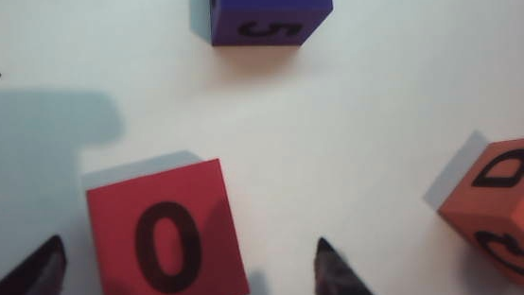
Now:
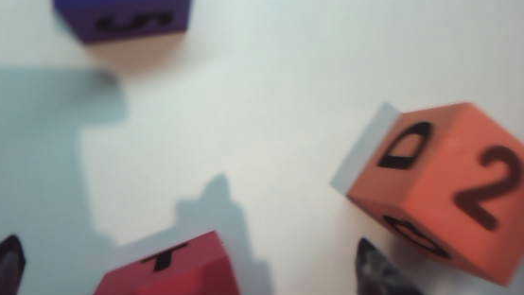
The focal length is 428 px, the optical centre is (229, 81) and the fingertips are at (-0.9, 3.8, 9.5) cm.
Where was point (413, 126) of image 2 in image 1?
[508, 152]
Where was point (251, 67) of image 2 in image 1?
[357, 84]
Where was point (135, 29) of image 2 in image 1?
[265, 37]
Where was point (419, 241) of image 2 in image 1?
[511, 261]
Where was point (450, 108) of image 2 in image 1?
out of view
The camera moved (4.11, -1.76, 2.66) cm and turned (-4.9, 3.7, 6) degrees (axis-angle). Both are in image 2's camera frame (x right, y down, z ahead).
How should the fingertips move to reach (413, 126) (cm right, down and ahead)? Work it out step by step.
Same point in image 1: (508, 152)
Lens distortion: small
Without the rotation = (508, 152) rotated by (4.9, -3.7, -6) degrees = (472, 86)
Parallax in x = 472 − 413 = 59 px
Pixels from centre = 472 − 229 = 243 px
Depth = (focal length × move right − pixels from centre × move ahead) ÷ parallax = (428 × 4.11 − 243 × 2.66) ÷ 59 = (1759.08 − 646.38) ÷ 59 = 1112.7 ÷ 59 = 18.9 cm
Right of the camera = (x − centre x) × depth ÷ focal length = (413 − 229) × 18.9 ÷ 428 = 8.1 cm
Down from the camera = (y − centre y) × depth ÷ focal length = (126 − 81) × 18.9 ÷ 428 = 2.0 cm
Offset = (right, down, depth) − fingertips = (8.1, 2.0, 18.9) − (-0.9, 3.8, 9.5) = (9.0, -1.8, 9.4) cm
Between the fingers? no
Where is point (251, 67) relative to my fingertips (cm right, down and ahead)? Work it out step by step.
Same point in image 1: (357, 84)
Lens distortion: small
Without the rotation = (357, 84) rotated by (4.9, -3.7, -6) degrees = (326, 36)
Parallax in x = 326 − 251 = 75 px
Pixels from centre = 326 − 229 = 97 px
Depth = (focal length × move right − pixels from centre × move ahead) ÷ parallax = (428 × 4.11 − 97 × 2.66) ÷ 75 = (1759.08 − 258.02) ÷ 75 = 1501.06 ÷ 75 = 20.0 cm
Right of the camera = (x − centre x) × depth ÷ focal length = (251 − 229) × 20.0 ÷ 428 = 1.0 cm
Down from the camera = (y − centre y) × depth ÷ focal length = (67 − 81) × 20.0 ÷ 428 = -0.7 cm
Offset = (right, down, depth) − fingertips = (1.0, -0.7, 20.0) − (-0.9, 3.8, 9.5) = (1.9, -4.5, 10.5) cm
Between the fingers? no
